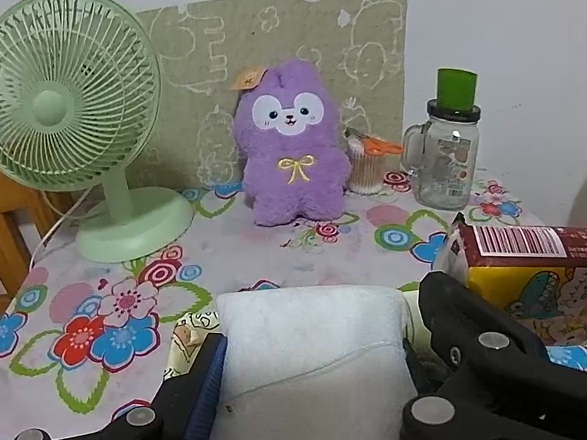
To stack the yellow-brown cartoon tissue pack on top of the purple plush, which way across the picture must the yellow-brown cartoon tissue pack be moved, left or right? Left.
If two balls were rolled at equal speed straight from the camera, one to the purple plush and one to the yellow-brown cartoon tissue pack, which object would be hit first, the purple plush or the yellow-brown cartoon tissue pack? The yellow-brown cartoon tissue pack.
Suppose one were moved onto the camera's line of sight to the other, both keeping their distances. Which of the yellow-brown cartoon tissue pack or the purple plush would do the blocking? The yellow-brown cartoon tissue pack.
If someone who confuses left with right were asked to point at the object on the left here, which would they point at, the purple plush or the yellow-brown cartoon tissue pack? The yellow-brown cartoon tissue pack.
